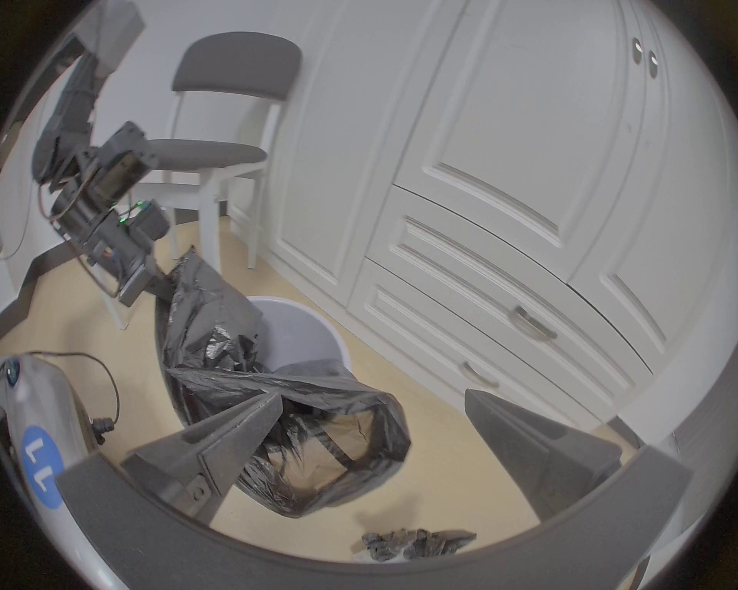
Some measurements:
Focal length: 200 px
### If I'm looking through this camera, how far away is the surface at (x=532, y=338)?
About 341 mm

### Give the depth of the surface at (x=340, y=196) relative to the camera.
About 462 mm

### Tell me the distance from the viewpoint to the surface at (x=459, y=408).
About 511 mm

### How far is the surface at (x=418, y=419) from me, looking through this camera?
About 472 mm

